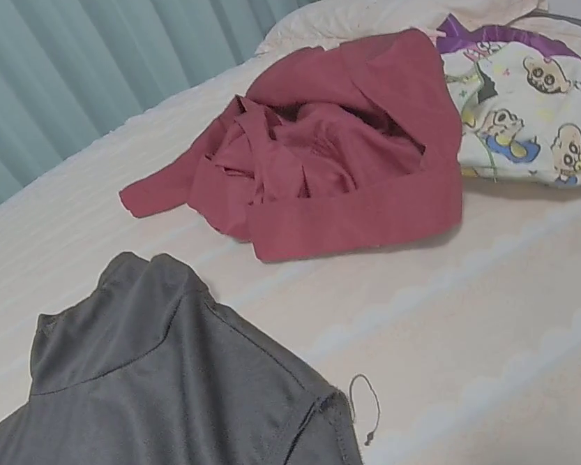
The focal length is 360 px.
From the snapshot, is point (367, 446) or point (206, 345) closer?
point (367, 446)

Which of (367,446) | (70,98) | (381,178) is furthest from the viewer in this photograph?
(70,98)

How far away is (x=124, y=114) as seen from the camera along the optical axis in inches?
54.91

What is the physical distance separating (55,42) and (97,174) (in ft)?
2.873

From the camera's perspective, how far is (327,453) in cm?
15.5

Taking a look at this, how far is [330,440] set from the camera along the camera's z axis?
0.528ft

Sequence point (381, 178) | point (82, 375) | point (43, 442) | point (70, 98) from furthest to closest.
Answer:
point (70, 98)
point (381, 178)
point (82, 375)
point (43, 442)

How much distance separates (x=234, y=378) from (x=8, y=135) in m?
1.560

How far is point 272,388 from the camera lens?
193 millimetres

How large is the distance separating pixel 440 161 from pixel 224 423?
22.4cm

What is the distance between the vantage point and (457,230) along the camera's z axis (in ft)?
0.882

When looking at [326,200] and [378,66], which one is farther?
[378,66]

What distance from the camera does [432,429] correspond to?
0.158 metres

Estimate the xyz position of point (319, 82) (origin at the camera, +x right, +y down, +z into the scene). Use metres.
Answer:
(0.031, -0.148, 0.366)

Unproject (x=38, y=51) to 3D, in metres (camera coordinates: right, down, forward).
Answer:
(-0.889, -0.748, 1.153)

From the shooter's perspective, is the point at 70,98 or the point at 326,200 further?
the point at 70,98

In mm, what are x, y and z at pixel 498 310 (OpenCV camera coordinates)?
(126, 40, 205)

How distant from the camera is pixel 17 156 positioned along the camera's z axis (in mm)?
1264

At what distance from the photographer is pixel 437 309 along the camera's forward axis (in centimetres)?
21.7

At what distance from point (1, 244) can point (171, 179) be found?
1.793ft

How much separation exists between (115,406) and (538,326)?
271mm

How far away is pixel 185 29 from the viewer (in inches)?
53.88

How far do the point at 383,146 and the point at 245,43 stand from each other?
4.683 ft
